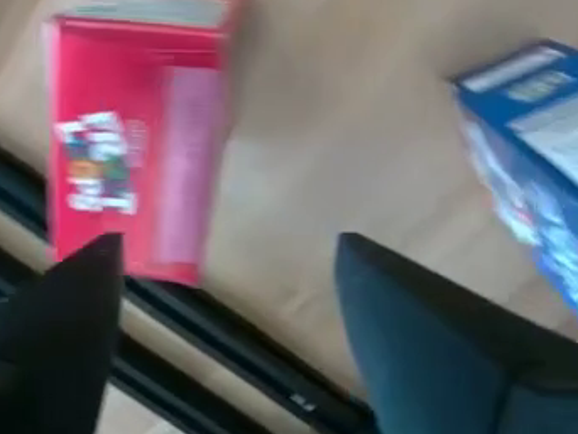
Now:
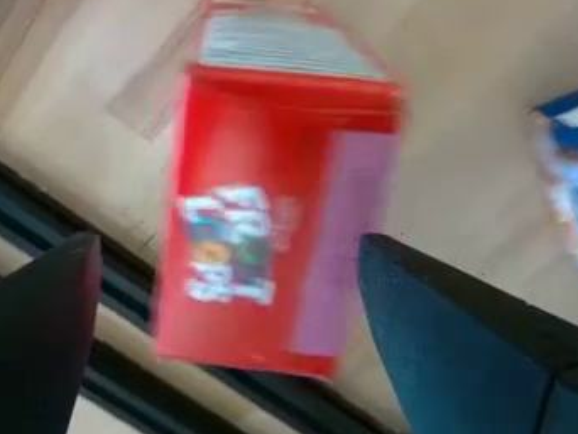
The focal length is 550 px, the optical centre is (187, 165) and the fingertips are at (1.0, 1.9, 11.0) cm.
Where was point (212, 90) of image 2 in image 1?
[72, 35]
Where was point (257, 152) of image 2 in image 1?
[111, 85]
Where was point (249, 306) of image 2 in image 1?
[118, 215]
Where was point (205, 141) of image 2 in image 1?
[69, 76]
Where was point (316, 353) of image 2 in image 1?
[181, 259]
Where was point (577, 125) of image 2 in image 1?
[478, 91]
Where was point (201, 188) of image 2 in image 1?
[72, 115]
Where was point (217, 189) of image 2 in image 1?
[83, 116]
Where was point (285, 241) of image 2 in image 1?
[140, 159]
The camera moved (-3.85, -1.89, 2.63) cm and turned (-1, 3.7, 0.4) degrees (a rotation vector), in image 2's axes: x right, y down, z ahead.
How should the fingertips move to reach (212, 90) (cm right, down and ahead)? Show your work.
Same point in image 1: (72, 35)
Lens distortion: small
With the camera's turn undone = (72, 35) rotated by (1, -3.7, -0.4) degrees = (33, 24)
Disparity in x = 33 - 212 = -179 px
Pixels from centre = 33 - 187 = -154 px
Depth = (focal length × move right - pixels from centre × move ahead) / disparity = (550 × (-3.85) - (-154) × 2.63) / (-179) = (-2117.5 - (-405.02)) / (-179) = -1712.48 / (-179) = 9.6 cm
Right of the camera = (x - centre x) × depth / focal length = (212 - 187) × 9.6 / 550 = 0.4 cm
Down from the camera = (y - centre y) × depth / focal length = (90 - 165) × 9.6 / 550 = -1.3 cm
Offset = (right, down, depth) - fingertips = (0.4, -1.3, 9.6) - (1.0, 1.9, 11.0) = (-0.6, -3.2, -1.4) cm
Between the fingers? no
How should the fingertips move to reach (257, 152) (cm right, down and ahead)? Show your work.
Same point in image 1: (111, 85)
Lens distortion: small
With the camera's turn undone = (111, 85) rotated by (1, -3.7, -0.4) degrees = (74, 75)
Disparity in x = 74 - 257 = -183 px
Pixels from centre = 74 - 187 = -113 px
Depth = (focal length × move right - pixels from centre × move ahead) / disparity = (550 × (-3.85) - (-113) × 2.63) / (-183) = (-2117.5 - (-297.19)) / (-183) = -1820.31 / (-183) = 9.9 cm
Right of the camera = (x - centre x) × depth / focal length = (257 - 187) × 9.9 / 550 = 1.3 cm
Down from the camera = (y - centre y) × depth / focal length = (152 - 165) × 9.9 / 550 = -0.2 cm
Offset = (right, down, depth) - fingertips = (1.3, -0.2, 9.9) - (1.0, 1.9, 11.0) = (0.3, -2.1, -1.1) cm
Between the fingers? no
